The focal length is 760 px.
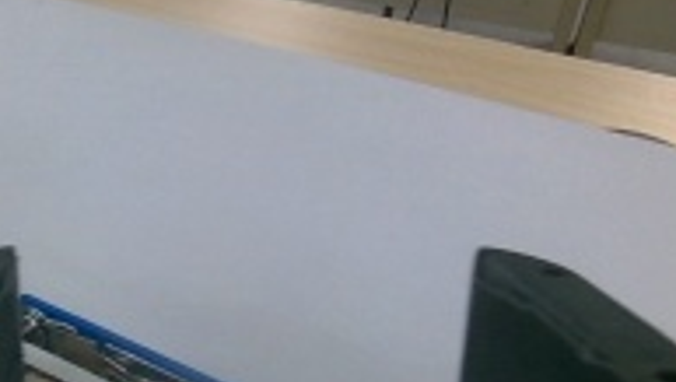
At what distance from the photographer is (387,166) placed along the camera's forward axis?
10.36 inches

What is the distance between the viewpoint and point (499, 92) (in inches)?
14.14

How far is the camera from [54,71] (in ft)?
0.985

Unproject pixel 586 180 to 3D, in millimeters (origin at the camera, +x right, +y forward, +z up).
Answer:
(77, 267, 3)

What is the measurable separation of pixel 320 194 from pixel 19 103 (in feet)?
0.408

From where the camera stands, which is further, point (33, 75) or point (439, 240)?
point (33, 75)

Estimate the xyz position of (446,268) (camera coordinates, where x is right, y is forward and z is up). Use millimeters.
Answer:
(29, 224, -22)

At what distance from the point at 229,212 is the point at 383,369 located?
0.241 feet

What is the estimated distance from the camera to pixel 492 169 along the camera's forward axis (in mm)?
267

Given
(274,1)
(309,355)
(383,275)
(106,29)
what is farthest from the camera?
(274,1)

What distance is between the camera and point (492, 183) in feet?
0.855

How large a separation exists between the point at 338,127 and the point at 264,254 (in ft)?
0.250

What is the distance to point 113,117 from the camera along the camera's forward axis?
10.78 inches

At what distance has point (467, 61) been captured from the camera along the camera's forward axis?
38.3 centimetres

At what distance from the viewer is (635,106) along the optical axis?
1.176 ft

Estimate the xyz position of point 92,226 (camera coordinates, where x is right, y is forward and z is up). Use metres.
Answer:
(-0.074, 0.223, -0.010)

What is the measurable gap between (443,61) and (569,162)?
0.121 m

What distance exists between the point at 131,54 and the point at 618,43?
122.0cm

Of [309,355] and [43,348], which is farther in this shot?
[309,355]

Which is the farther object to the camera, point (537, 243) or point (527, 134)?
point (527, 134)

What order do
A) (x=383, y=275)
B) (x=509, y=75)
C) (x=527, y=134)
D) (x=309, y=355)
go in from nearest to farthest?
1. (x=309, y=355)
2. (x=383, y=275)
3. (x=527, y=134)
4. (x=509, y=75)

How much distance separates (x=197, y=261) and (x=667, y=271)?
0.130 metres

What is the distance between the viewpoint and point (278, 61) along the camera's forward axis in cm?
32.1
